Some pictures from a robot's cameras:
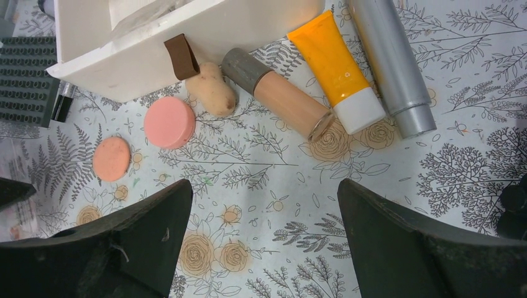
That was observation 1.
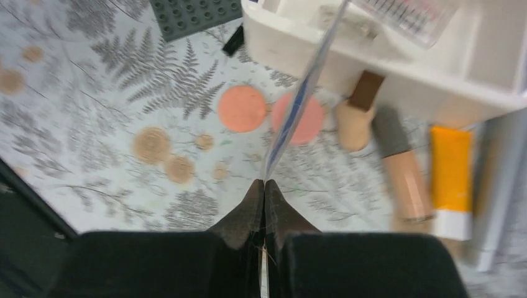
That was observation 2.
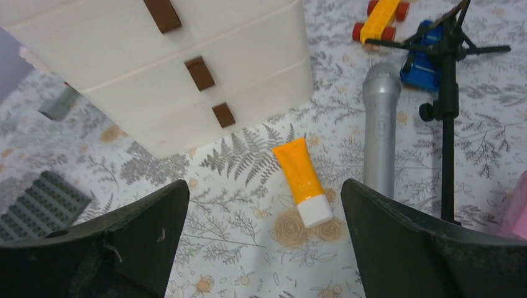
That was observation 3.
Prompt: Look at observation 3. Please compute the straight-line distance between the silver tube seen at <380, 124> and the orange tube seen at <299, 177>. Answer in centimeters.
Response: About 11.2 centimetres.

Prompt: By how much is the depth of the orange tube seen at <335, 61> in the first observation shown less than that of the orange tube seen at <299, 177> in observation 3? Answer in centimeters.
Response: 8.9 centimetres.

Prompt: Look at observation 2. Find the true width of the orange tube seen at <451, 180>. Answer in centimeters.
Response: About 3.8 centimetres.

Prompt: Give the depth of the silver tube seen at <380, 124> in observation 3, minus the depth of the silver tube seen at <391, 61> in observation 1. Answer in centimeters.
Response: 10.3 centimetres.

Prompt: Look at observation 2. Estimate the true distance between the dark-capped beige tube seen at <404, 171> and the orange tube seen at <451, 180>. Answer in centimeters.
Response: About 5.5 centimetres.

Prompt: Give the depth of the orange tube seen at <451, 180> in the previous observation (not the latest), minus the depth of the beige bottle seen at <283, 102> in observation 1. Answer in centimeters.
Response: 4.1 centimetres.

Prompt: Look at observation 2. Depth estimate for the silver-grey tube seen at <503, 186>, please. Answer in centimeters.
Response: About 26.3 centimetres.

